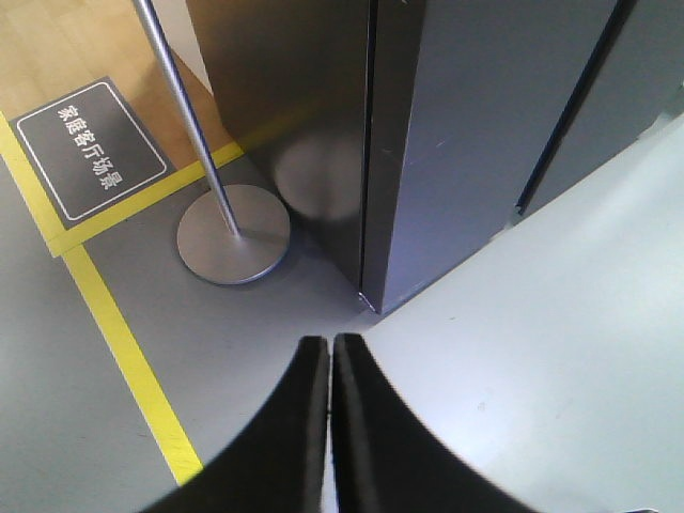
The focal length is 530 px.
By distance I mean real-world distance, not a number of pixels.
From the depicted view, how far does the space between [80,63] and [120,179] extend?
470mm

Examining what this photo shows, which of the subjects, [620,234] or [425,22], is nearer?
[425,22]

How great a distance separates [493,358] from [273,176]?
25.16 inches

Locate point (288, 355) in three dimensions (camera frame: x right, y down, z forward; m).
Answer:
(-0.085, 0.252, 1.139)

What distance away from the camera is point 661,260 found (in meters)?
1.21

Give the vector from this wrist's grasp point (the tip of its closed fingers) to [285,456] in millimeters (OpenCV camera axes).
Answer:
(-6, -1, -50)

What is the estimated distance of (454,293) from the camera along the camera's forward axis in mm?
1191

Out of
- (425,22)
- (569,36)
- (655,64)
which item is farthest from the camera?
(655,64)

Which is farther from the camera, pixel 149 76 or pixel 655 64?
pixel 149 76

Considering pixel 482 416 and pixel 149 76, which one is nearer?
pixel 482 416

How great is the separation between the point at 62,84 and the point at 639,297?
5.342 feet

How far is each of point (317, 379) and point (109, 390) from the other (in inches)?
46.08

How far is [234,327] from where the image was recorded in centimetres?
117.2

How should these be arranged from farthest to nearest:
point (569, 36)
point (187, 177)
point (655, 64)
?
point (187, 177) > point (655, 64) > point (569, 36)

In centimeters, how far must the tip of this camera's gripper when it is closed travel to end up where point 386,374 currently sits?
102.8

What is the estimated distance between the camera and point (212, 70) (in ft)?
3.86

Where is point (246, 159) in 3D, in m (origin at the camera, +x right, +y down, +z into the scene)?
(-0.212, -0.208, 1.366)

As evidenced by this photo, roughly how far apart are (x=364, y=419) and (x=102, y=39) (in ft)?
5.97

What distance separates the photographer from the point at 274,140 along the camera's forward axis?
1.07m

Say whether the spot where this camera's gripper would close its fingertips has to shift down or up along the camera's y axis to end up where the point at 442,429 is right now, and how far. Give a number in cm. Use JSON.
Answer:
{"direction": "down", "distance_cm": 35.2}

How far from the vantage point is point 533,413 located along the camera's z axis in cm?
106.6

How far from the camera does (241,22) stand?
2.809 ft

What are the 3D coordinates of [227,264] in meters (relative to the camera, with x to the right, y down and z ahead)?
(-0.232, 0.059, 1.212)

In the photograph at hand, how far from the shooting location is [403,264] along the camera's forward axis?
95.9cm

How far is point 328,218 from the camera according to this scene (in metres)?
1.05

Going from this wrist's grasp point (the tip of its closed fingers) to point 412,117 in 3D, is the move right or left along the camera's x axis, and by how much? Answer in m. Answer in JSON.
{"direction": "right", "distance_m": 0.096}

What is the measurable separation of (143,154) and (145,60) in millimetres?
351
